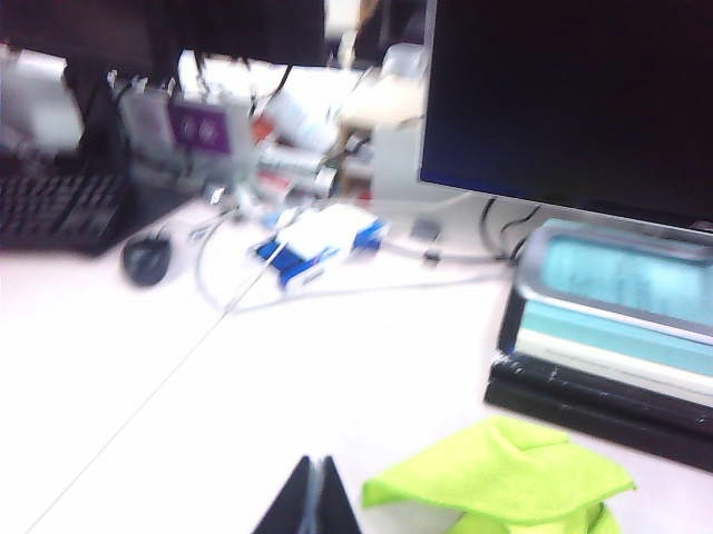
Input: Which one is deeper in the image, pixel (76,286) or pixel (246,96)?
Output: pixel (246,96)
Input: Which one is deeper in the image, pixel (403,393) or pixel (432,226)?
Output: pixel (432,226)
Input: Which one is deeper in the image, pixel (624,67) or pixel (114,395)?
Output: pixel (114,395)
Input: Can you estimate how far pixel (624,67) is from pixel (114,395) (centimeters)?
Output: 56
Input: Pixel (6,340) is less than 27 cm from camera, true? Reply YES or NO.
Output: NO
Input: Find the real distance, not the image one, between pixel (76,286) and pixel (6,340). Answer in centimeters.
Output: 11
